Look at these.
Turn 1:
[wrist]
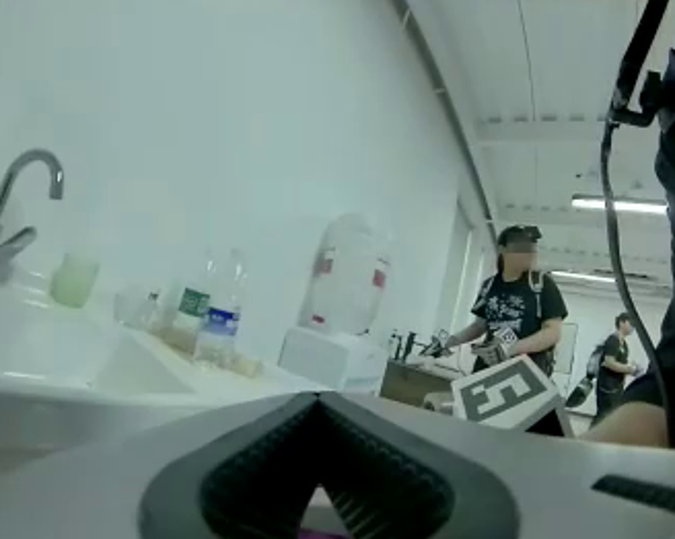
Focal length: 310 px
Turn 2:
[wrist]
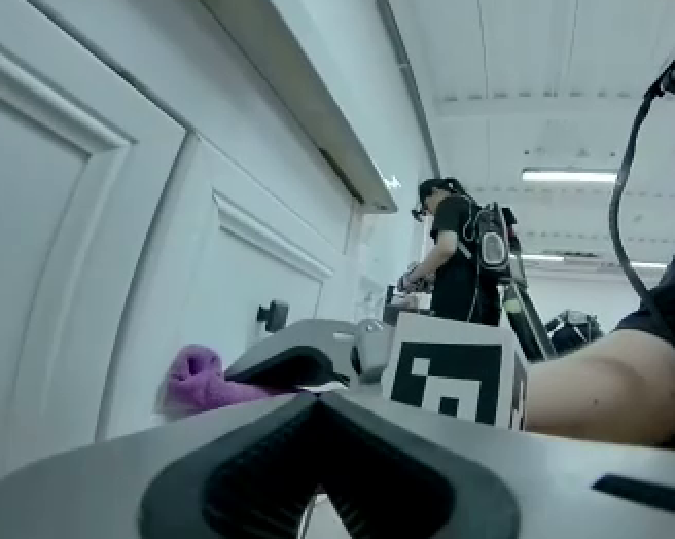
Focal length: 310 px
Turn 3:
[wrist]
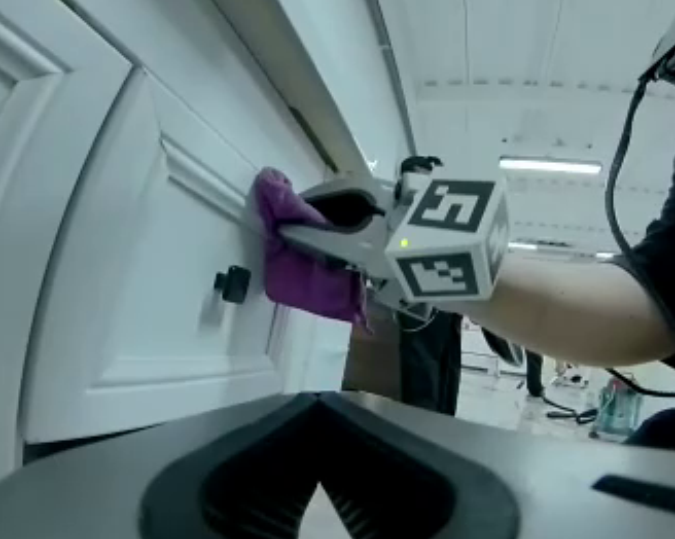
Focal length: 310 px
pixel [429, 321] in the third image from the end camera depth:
2.45 meters
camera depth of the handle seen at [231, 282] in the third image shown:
0.24 meters
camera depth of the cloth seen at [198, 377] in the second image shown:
0.19 meters
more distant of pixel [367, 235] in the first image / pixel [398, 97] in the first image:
Pixel [398, 97] in the first image
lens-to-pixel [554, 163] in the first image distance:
2.95 meters
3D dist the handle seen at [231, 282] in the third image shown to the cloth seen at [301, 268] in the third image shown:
0.08 meters
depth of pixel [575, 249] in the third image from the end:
4.32 meters
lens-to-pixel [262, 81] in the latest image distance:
0.26 meters
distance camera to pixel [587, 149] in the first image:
2.53 meters
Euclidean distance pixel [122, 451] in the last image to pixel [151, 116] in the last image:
0.18 meters
